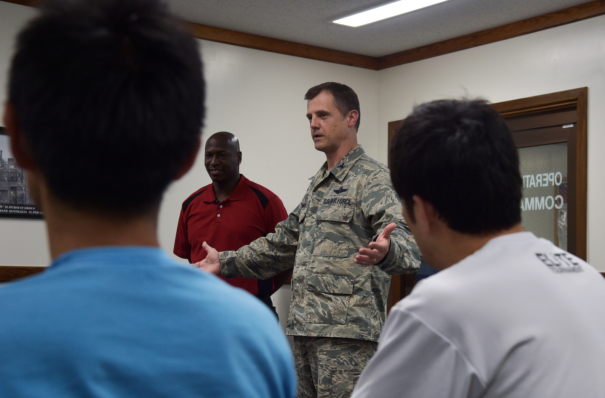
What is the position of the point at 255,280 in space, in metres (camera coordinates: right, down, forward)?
(-0.24, 0.42, 2.97)

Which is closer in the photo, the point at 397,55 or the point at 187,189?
the point at 187,189

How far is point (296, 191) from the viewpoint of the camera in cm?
468

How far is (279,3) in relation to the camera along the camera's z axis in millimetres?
3859

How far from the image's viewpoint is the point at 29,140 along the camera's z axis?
1.80ft

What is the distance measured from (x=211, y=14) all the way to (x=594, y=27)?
8.40 feet

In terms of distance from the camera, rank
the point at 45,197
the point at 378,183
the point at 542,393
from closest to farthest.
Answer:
1. the point at 45,197
2. the point at 542,393
3. the point at 378,183

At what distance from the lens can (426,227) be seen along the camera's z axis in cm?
100

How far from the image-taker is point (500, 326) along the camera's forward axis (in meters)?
0.80

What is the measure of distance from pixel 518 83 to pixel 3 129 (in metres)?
3.52

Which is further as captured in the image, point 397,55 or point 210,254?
point 397,55

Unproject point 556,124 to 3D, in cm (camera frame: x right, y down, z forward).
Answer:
(175, -52, 401)

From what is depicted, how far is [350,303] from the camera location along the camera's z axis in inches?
88.4

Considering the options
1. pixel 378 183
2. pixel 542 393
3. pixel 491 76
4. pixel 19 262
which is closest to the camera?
pixel 542 393

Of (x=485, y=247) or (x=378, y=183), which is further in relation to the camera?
(x=378, y=183)

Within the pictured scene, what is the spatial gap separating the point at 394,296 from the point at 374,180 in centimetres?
271

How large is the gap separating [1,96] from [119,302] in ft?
11.9

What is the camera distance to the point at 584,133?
3764 mm

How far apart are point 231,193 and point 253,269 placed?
2.65ft

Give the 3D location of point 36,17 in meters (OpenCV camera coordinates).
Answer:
(-0.25, -0.17, 0.54)

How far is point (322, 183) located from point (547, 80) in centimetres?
232

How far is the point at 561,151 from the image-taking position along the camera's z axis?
13.1 ft

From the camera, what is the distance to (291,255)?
254 cm
